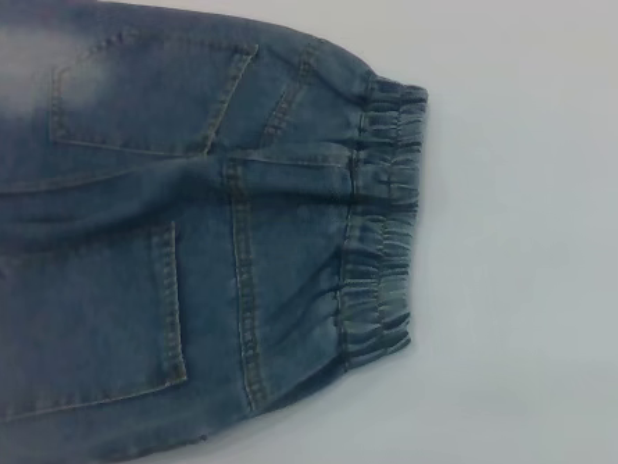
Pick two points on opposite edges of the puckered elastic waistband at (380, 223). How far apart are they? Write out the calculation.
Real size ≈ 4.0 cm
Edge pixels: (349, 221), (412, 225)
Size in the image = √((412 - 349)² + (225 - 221)²) = 63 px
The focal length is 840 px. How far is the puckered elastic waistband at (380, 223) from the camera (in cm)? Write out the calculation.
Distance from the camera = focal length × real size / size in the image = 840 × 4.0 / 63 = 53.3 cm
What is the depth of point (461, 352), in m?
0.488
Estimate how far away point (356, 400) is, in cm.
47.1
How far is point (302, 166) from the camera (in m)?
0.537
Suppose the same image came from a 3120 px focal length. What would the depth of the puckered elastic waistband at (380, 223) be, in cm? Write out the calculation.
Distance from the camera = focal length × real size / size in the image = 3120 × 4.0 / 63 = 198.1 cm
